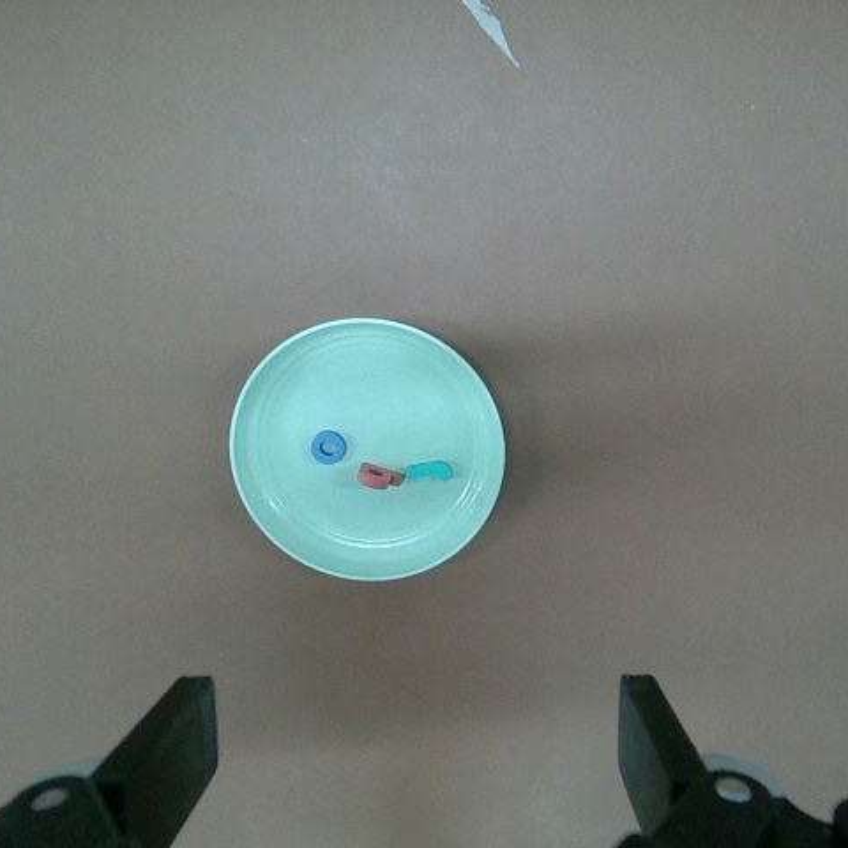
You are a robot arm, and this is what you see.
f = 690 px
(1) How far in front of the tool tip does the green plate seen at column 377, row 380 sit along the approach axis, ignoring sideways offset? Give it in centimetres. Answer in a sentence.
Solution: Moving straight along its axis, the tool tip reaches the level of the green plate seen at column 377, row 380 after 34.4 centimetres.
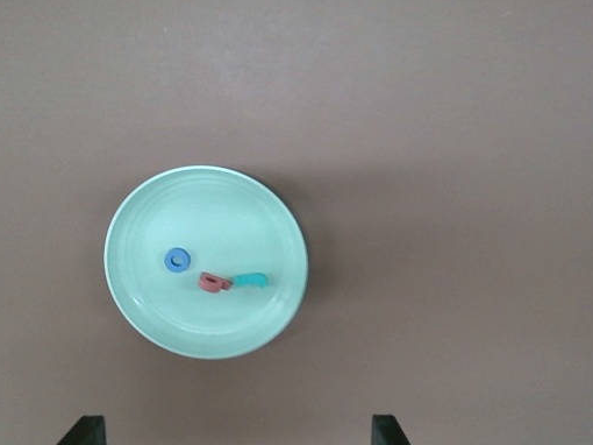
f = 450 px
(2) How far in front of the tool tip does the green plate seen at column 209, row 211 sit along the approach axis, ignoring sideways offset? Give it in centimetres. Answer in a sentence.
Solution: Moving straight along its axis, the tool tip reaches the level of the green plate seen at column 209, row 211 after 28.9 centimetres.
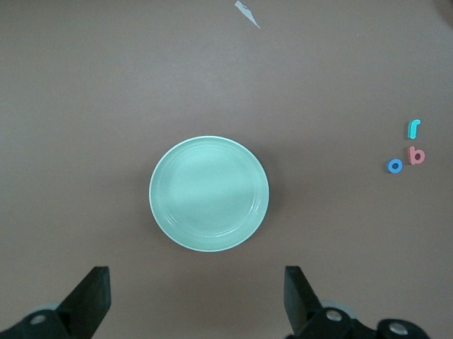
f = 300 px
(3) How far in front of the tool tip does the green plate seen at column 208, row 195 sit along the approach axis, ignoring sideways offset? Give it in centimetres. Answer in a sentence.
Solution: Moving straight along its axis, the tool tip reaches the level of the green plate seen at column 208, row 195 after 34.5 centimetres.
